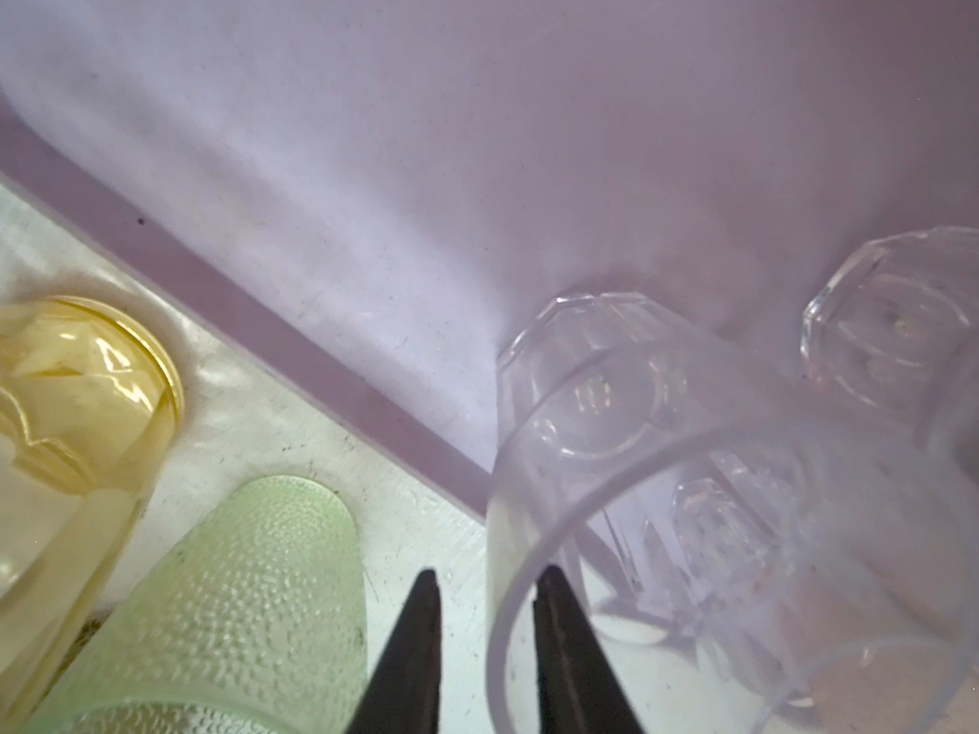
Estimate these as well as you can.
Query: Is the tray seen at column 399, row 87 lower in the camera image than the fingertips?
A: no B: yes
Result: A
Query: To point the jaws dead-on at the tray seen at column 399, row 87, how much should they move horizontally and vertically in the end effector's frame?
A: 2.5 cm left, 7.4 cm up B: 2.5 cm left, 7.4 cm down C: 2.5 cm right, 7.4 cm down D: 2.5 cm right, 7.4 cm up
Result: A
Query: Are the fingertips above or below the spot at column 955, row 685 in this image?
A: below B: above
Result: B
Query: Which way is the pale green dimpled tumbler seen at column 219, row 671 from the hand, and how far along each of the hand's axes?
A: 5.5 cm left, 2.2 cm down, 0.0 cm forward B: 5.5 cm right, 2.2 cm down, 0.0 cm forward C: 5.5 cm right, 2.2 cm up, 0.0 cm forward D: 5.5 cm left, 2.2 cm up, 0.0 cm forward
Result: A
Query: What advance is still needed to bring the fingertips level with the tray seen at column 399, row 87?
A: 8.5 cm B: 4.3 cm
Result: A
